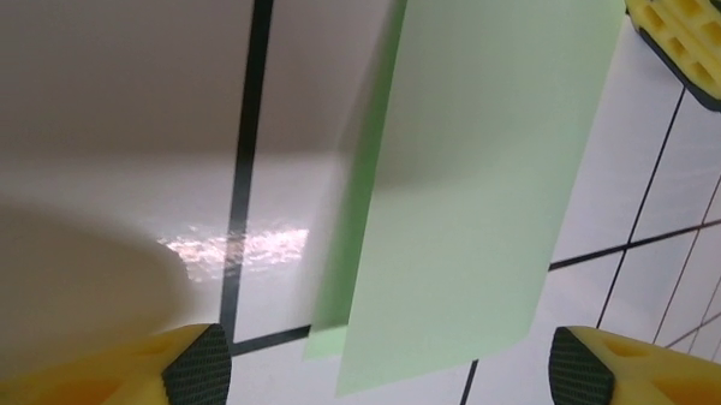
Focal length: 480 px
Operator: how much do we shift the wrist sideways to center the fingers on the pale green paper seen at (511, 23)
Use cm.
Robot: 3.3 cm to the right
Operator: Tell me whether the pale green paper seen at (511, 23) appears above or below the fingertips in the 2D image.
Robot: above
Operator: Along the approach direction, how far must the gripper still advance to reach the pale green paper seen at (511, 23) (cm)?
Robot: ~6.6 cm
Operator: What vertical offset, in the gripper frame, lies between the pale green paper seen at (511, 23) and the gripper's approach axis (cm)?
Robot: 5.1 cm up
